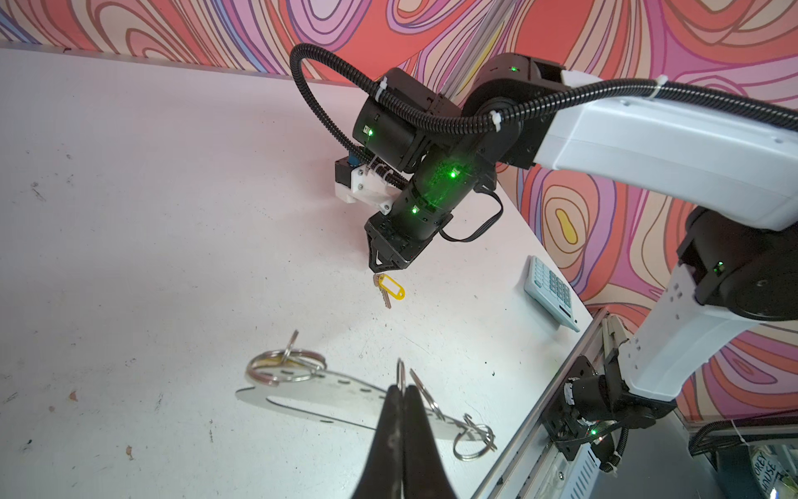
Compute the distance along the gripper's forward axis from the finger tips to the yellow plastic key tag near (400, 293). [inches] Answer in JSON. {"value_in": 11.7}
